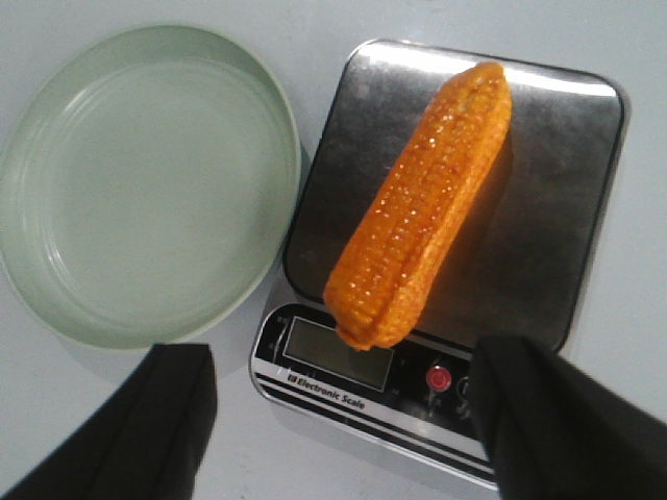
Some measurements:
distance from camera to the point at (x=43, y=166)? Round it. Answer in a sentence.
From the lens, the point at (x=43, y=166) is about 13 inches away.

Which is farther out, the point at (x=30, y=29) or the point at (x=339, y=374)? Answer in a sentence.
Checking the point at (x=30, y=29) against the point at (x=339, y=374), the farther from the camera turns out to be the point at (x=30, y=29).

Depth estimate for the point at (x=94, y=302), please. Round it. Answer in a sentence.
The distance between the camera and the point at (x=94, y=302) comes out to 12 inches.

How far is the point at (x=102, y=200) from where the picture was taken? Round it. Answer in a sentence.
From the lens, the point at (x=102, y=200) is about 13 inches away.

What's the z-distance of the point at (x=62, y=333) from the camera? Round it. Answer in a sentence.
Relative to the camera, the point at (x=62, y=333) sits at a depth of 11 inches.

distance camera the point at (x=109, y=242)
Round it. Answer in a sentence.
The distance between the lens and the point at (x=109, y=242) is 12 inches.

